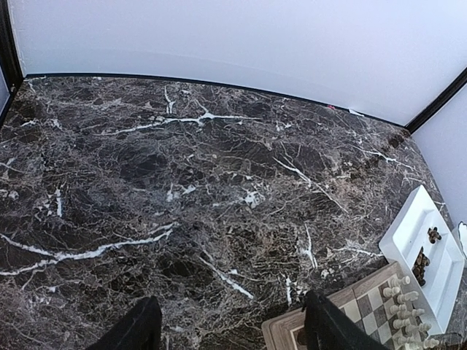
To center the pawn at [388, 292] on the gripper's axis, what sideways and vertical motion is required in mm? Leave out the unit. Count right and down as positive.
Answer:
+259, +215
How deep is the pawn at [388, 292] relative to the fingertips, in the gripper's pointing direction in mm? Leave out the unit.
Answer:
154
